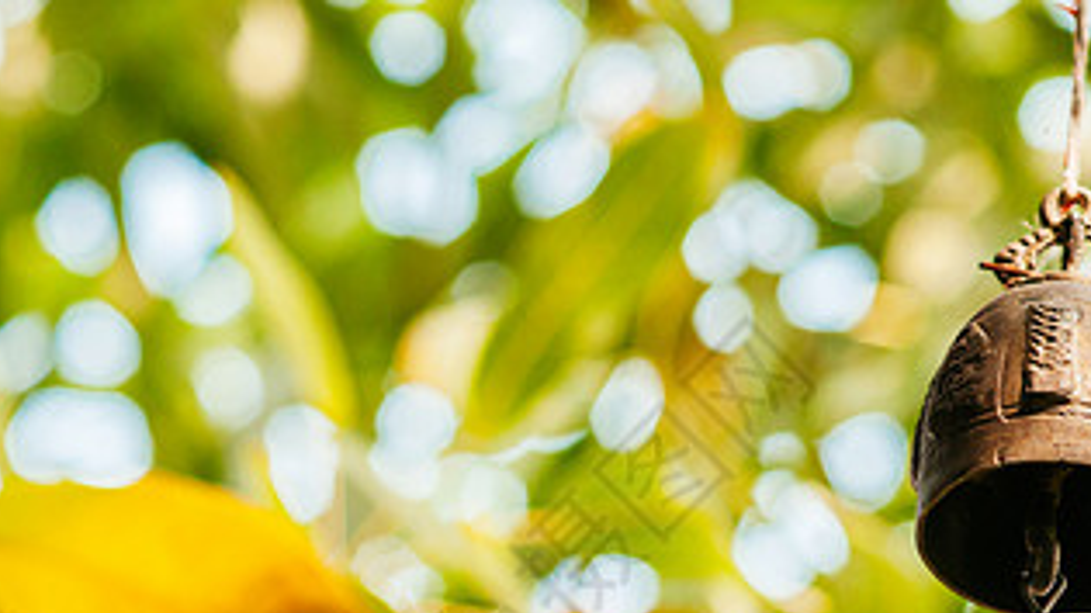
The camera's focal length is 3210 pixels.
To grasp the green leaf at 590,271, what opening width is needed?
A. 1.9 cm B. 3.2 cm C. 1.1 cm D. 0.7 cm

B

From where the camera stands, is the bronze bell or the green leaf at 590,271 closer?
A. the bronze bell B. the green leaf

A

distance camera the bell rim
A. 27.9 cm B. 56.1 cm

B

